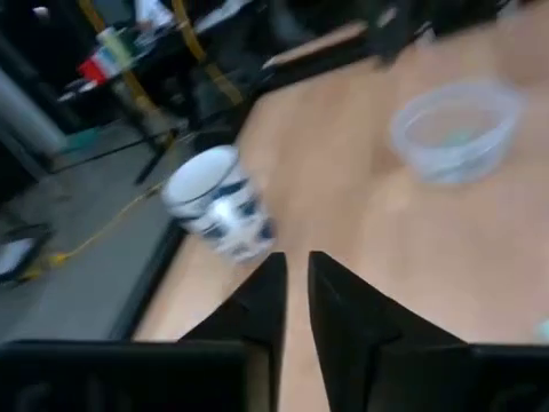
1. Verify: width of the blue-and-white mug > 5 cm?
yes
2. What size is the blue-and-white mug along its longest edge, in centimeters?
12.2 cm
